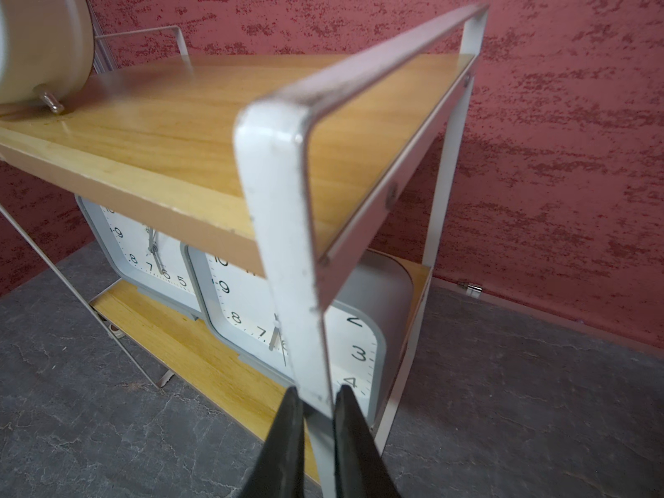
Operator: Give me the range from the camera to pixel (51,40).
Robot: Roughly 5.0 inches.
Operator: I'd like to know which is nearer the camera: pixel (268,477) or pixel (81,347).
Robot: Pixel (268,477).
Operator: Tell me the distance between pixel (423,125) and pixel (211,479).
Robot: Roughly 14.9 inches.
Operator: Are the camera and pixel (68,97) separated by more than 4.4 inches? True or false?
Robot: True.
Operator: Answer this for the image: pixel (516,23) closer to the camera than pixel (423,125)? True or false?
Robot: False.
